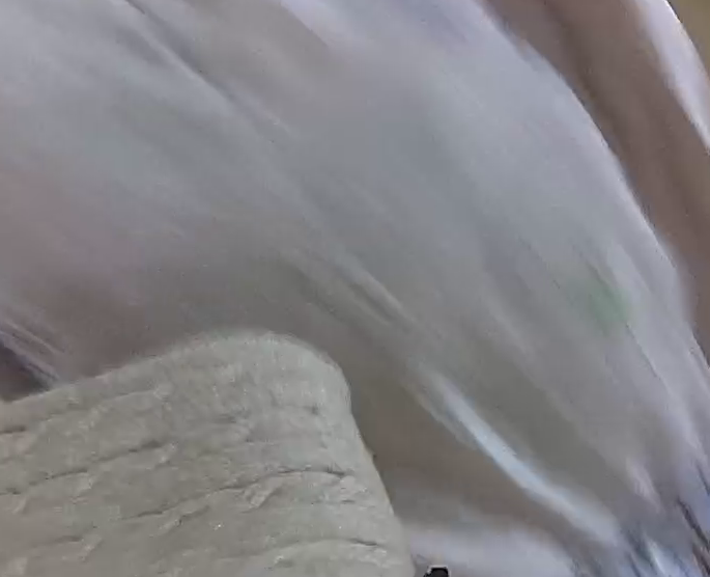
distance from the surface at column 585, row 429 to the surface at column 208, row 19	0.230 m
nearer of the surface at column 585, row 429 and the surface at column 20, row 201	the surface at column 20, row 201
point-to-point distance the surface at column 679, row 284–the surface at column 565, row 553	0.171 m
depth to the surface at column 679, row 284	0.267 m
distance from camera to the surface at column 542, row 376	0.250 m
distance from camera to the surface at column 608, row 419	0.273 m
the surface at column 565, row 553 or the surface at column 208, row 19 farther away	the surface at column 565, row 553
